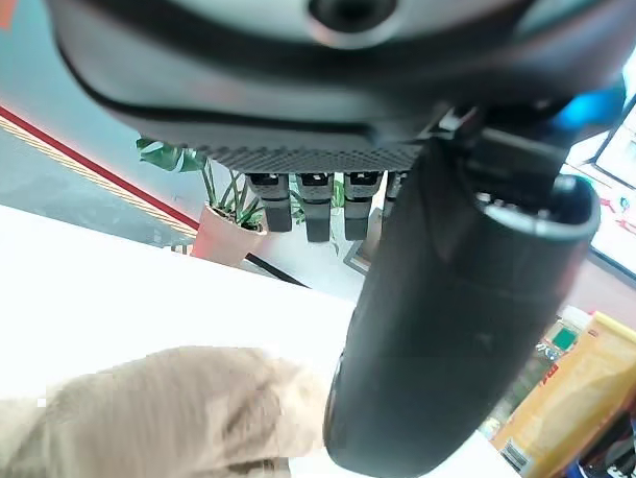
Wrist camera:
How far apart are the spot at pixel (199, 406) and the spot at pixel (286, 47) in real space, point to point? A rough figure will do. Answer in a sentence.
Answer:
I'd say 4 inches.
How far into the scene is the spot at pixel (164, 419), counting from the camera? A rough figure will do. Tell me briefly.
Answer:
4 inches or so.
please estimate depth for the spot at pixel (199, 406)
A rough figure will do. Tell me briefly.
Answer:
Maybe 4 inches.
For the log: distance between the spot at pixel (572, 283) and the spot at pixel (402, 472)? A rough figure will do. Tell me briefly.
Answer:
Roughly 2 inches.
Say whether the spot at pixel (244, 147) sits closer to the lens than the spot at pixel (283, 9) does. Write 1 for yes and 0 for no.
Answer:
0
Now find how far the spot at pixel (283, 9) is from the spot at pixel (164, 419). A rough figure will do. Tell me briefly.
Answer:
Close to 4 inches.
Compare the spot at pixel (572, 283) with the spot at pixel (402, 472): which one is closer to the camera? Tell me briefly.
Answer:
Closer: the spot at pixel (572, 283)
What's the range from the camera to the spot at pixel (286, 47)? A rough figure will do. Answer in a sentence.
Answer:
I'd say 2 inches.
